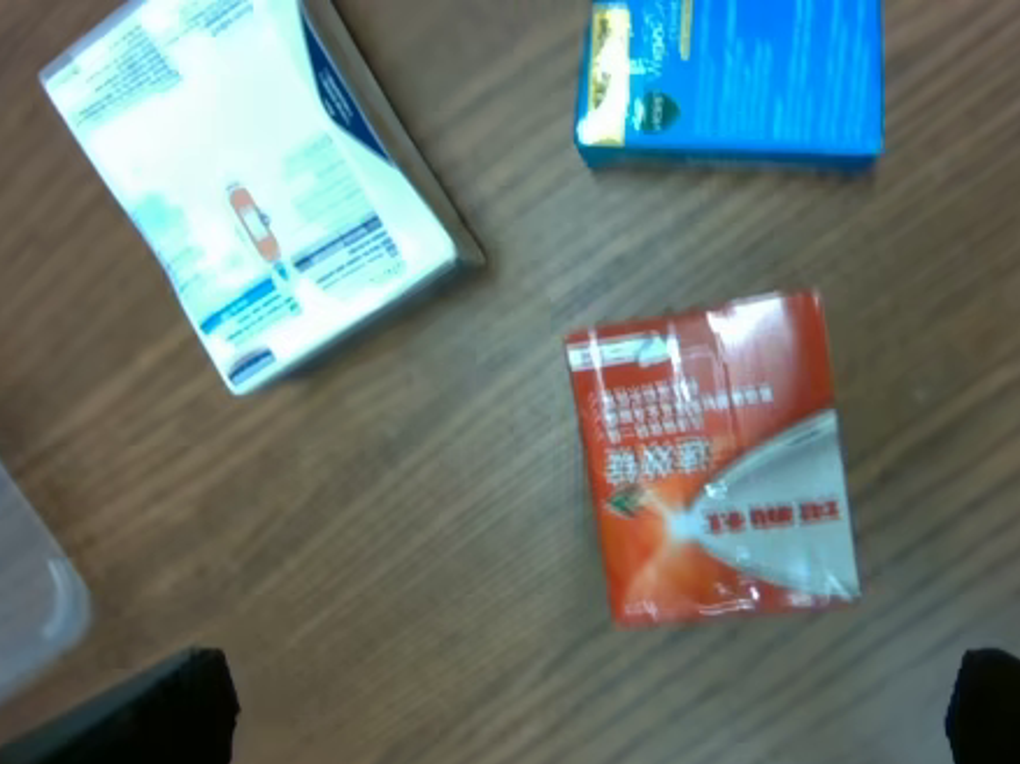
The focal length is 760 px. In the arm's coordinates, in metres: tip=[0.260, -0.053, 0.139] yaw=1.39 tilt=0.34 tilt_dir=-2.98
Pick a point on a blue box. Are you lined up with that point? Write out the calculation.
Blue box: at (723, 80)
Going straight down, the gripper lands at: (633, 490)
Gap right in the image ~ 0.023 m
Gap up in the image ~ 0.111 m
Image right, in the arm's axes = (cos(yaw), sin(yaw)) = (cos(1.39), sin(1.39)) = (0.180, 0.984)
Image up, in the arm's axes = (-sin(yaw), cos(yaw)) = (-0.984, 0.180)
Move = gap right * image right + gap up * image up = 0.023 * (0.180, 0.984) + 0.111 * (-0.984, 0.180) = (-0.105, 0.043) m
New position = tip + move = (0.260, -0.053) + (-0.105, 0.043) = (0.155, -0.010) m
Distance to move = sqrt((-0.105)**2 + 0.043**2) = 0.113 m
Lined up (within 0.02 m)? 0.113 >= 0.02, so no
